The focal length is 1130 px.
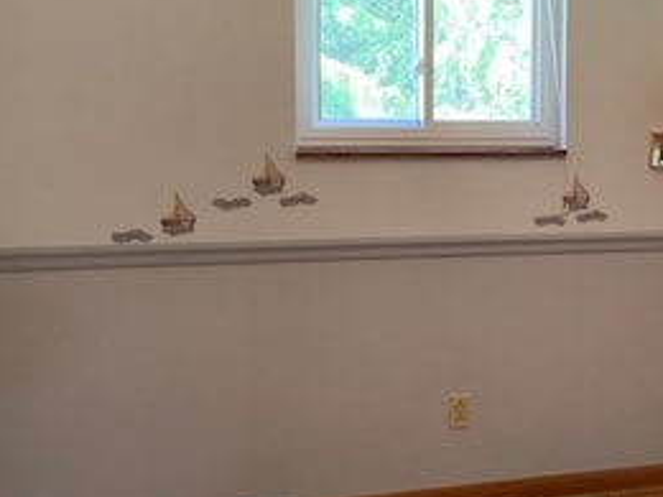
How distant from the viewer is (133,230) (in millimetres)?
3208

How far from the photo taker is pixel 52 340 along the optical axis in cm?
321

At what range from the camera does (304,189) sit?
10.7 feet

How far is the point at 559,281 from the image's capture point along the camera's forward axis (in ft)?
11.3

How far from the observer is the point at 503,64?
133 inches

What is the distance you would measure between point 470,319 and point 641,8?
43.3 inches

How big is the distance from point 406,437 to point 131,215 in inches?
40.6

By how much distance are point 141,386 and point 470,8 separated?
56.5 inches

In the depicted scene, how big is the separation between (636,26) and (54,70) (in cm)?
169

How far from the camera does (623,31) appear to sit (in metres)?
3.39

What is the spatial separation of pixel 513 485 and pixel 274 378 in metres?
0.83

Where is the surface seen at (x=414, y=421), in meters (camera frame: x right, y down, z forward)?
(0.25, 0.52, 3.43)

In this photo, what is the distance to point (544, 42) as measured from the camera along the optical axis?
338 centimetres

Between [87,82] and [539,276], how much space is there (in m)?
1.41

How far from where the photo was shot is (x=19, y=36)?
3.09m

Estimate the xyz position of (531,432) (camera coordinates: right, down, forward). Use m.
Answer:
(0.62, 0.57, 3.50)

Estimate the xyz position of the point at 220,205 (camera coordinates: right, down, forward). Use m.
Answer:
(-0.30, -0.12, 3.23)

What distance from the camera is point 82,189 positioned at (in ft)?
10.4
